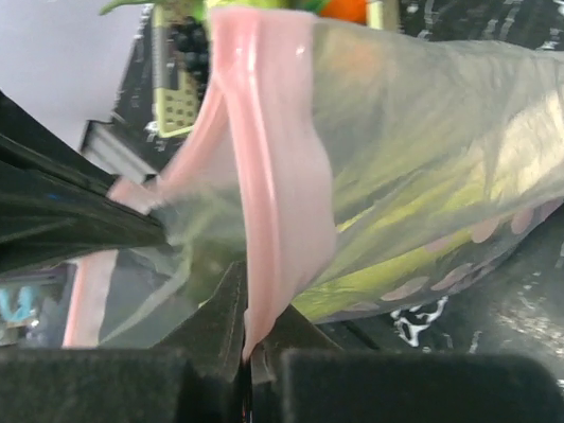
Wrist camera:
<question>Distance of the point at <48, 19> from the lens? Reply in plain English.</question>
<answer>66.4 cm, roughly.</answer>
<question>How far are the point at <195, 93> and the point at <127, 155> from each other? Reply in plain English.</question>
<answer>The distance is about 20.5 cm.</answer>
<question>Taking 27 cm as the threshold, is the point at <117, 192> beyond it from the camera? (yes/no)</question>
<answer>No</answer>
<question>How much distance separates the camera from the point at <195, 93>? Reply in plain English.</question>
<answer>About 59.9 cm from the camera.</answer>
